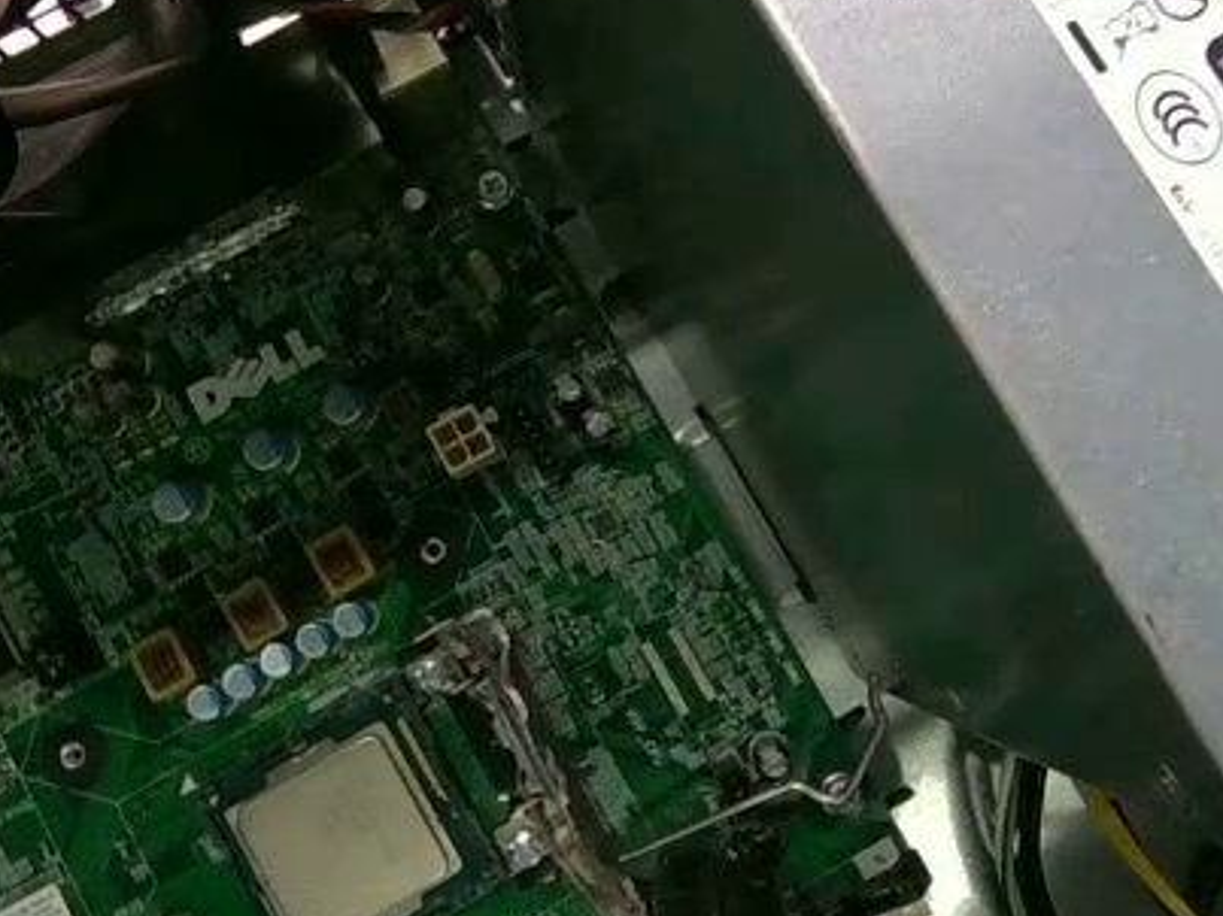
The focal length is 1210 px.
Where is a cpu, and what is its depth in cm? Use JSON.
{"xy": [350, 832], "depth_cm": 21.3}
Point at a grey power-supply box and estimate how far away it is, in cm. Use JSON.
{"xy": [1130, 210], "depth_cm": 9.1}
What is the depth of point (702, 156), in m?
0.135
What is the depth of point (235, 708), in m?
0.219
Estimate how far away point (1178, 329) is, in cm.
9.0
